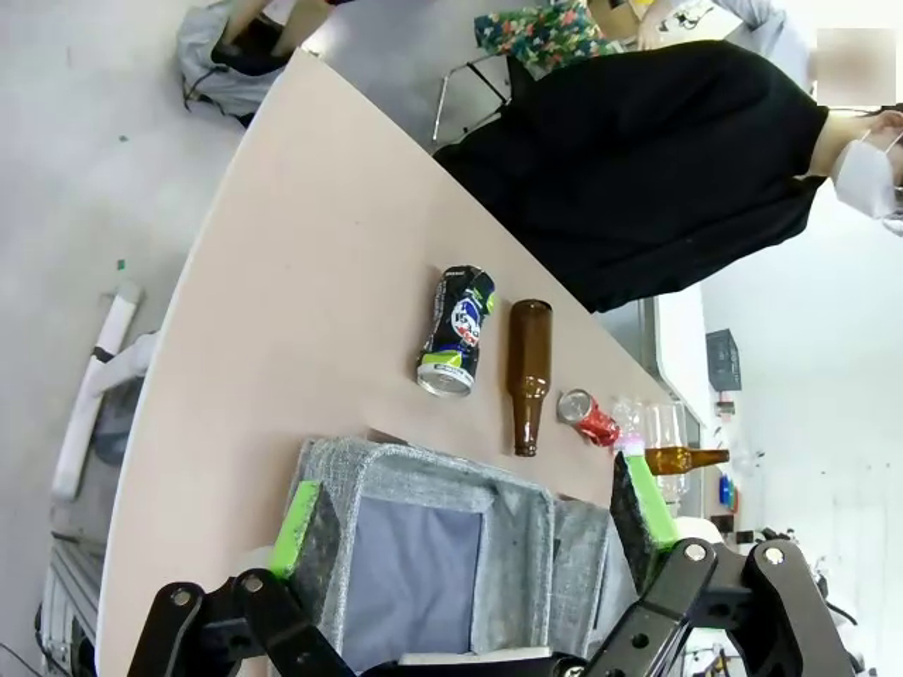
Guess the length of the can @ column 466, row 292.
[A] 5 in
[B] 3 in
[C] 21 in
[D] 11 in
[A] 5 in
What depth would a depth sensor at the camera report for the brown bottle @ column 531, row 316?
[A] 25 in
[B] 44 in
[A] 25 in
What is the depth value of the can @ column 466, row 292?
[A] 10 in
[B] 5 in
[C] 42 in
[D] 20 in
[D] 20 in
What's the can @ column 466, row 292's width?
[A] 1 in
[B] 2 in
[C] 3 in
[D] 5 in
[B] 2 in
What would you say the width of the brown bottle @ column 531, row 316 is?
[A] 3 in
[B] 2 in
[B] 2 in
The brown bottle @ column 531, row 316 length?
[A] 8 in
[B] 4 in
[A] 8 in
